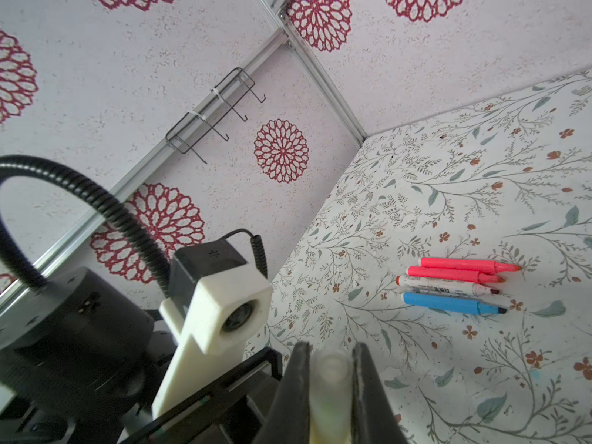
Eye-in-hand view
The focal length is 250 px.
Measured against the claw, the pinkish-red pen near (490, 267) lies right.
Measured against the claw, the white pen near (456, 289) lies right.
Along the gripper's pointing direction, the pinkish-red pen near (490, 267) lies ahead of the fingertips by 17.2 cm.
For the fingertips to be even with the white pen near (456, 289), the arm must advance 17.0 cm.
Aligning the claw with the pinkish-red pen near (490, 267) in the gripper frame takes 19.1 cm to the right and 9.5 cm down.
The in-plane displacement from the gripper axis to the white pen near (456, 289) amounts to 15.5 cm to the right and 12.4 cm down.
